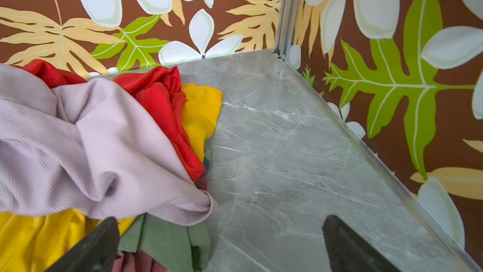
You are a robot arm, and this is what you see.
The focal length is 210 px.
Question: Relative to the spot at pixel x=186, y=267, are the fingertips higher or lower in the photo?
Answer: Higher.

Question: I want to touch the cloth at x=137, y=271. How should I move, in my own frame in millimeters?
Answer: 79 mm left, 134 mm down, 53 mm forward.

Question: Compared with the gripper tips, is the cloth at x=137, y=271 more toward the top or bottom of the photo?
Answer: Bottom.

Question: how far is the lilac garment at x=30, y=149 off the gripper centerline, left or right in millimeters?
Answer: 153 mm left.

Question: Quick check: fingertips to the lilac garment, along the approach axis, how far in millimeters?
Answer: 77 mm.

